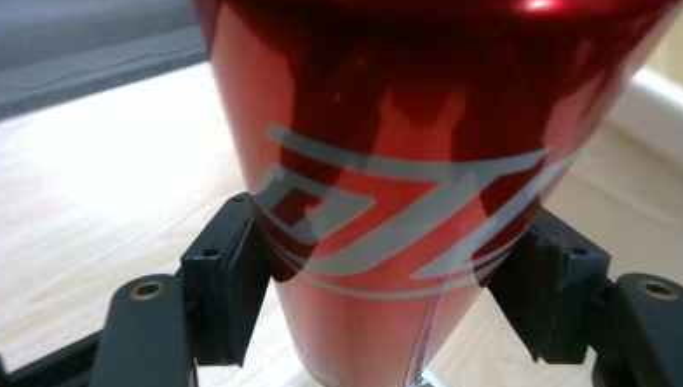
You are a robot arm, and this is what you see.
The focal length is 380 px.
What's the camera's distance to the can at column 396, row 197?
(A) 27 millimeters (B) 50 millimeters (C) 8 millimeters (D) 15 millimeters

(B) 50 millimeters

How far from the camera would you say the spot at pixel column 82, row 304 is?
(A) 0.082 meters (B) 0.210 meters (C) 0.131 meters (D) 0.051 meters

(B) 0.210 meters

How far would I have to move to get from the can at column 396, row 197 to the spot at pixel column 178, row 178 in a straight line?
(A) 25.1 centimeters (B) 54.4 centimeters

(A) 25.1 centimeters

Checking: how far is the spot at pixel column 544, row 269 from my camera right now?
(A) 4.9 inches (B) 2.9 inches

(B) 2.9 inches

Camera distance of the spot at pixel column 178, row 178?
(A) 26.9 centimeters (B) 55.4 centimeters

(A) 26.9 centimeters

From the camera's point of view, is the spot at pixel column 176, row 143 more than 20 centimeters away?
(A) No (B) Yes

(B) Yes

